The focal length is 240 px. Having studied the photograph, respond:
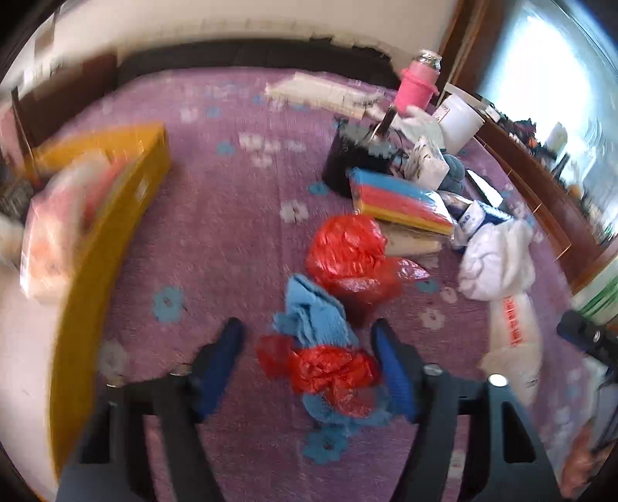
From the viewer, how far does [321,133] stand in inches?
11.05

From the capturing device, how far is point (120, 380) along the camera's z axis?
0.09 metres

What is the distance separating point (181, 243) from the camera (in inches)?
5.77

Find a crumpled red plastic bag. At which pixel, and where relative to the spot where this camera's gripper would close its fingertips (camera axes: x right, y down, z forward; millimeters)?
(328, 370), offset (9, 12, -37)

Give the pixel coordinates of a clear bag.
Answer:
[58,231]

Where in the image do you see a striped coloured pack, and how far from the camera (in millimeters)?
(402, 196), 165 millimeters

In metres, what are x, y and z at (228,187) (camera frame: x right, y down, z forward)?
(-0.067, -0.061, 0.186)

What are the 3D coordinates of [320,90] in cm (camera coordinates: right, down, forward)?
(2.7, -36.2, 41.4)

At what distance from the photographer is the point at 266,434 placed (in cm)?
9.2

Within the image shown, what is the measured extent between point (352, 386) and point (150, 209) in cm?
18.6

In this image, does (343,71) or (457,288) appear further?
(343,71)

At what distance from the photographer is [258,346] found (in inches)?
4.69

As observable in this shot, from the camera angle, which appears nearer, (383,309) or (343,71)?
(383,309)

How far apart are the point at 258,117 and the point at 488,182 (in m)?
0.41

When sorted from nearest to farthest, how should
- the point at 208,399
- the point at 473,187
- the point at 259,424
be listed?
the point at 208,399, the point at 259,424, the point at 473,187

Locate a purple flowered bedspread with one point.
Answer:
[231,193]

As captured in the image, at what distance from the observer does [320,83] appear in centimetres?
44.6

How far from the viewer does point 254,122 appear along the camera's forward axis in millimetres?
271

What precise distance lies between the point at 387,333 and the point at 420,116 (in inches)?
16.04

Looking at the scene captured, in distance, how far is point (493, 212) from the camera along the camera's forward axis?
0.530 feet

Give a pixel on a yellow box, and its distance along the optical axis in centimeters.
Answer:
(115, 216), 10.8 centimeters

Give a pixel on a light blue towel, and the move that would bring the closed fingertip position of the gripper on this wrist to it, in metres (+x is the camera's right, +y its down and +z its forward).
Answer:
(312, 312), offset (0.002, -0.011, -0.024)

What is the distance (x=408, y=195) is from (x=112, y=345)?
0.749ft
